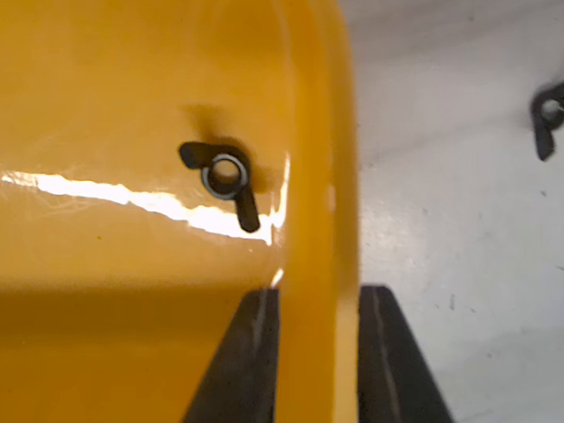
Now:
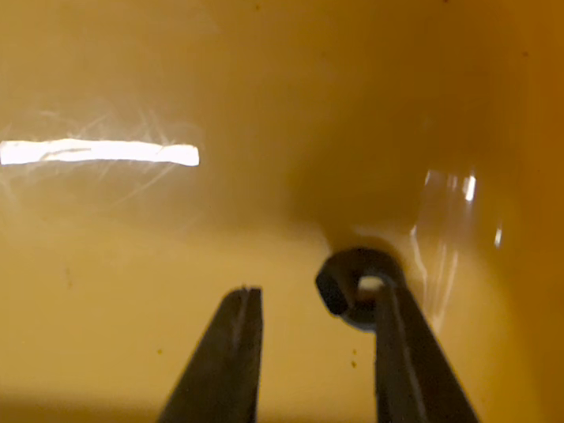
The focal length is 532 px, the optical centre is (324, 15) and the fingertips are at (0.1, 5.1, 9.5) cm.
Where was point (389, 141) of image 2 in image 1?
[223, 72]
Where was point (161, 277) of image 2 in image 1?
[95, 183]
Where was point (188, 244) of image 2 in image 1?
[110, 157]
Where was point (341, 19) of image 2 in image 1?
out of view
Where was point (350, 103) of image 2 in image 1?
[197, 50]
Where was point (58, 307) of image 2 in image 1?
[31, 214]
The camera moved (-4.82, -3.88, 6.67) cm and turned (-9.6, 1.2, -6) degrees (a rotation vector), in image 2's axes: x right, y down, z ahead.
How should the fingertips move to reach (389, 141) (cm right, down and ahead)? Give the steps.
Same point in image 1: (223, 72)
Lens distortion: small
Corrected for the turn = (223, 72) rotated by (9.6, -1.2, 6) degrees = (211, -29)
Parallax in x = 211 - 389 = -178 px
Pixels from centre = 211 - 324 = -113 px
Depth = (focal length · move right - pixels from centre · move ahead) / parallax = (532 · (-4.82) - (-113) · 6.67) / (-178) = (-2564.24 - (-753.71)) / (-178) = -1810.53 / (-178) = 10.2 cm
Right of the camera = (x - centre x) · depth / focal length = (389 - 324) · 10.2 / 532 = 1.2 cm
Down from the camera = (y - centre y) · depth / focal length = (141 - 15) · 10.2 / 532 = 2.4 cm
From the fingertips = (right, down, depth) - fingertips = (1.2, 2.4, 10.2) - (0.1, 5.1, 9.5) = (1.1, -2.7, 0.7) cm
Would the fingertips close on that exact spot? no
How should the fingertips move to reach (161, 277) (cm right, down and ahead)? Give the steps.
Same point in image 1: (95, 183)
Lens distortion: small
Corrected for the turn = (95, 183) rotated by (9.6, -1.2, 6) degrees = (78, 66)
Parallax in y = 66 - 277 = -211 px
Pixels from centre = 66 - 15 = 51 px
Depth = (focal length · move down - pixels from centre · move ahead) / parallax = (532 · (-3.88) - 51 · 6.67) / (-211) = (-2064.16 - 340.17) / (-211) = -2404.33 / (-211) = 11.4 cm
Right of the camera ≈ -3.5 cm
Down from the camera ≈ 5.2 cm
From the fingertips = (right, down, depth) - fingertips = (-3.5, 5.2, 11.4) - (0.1, 5.1, 9.5) = (-3.6, 0.1, 1.9) cm
Would the fingertips close on that exact spot? no
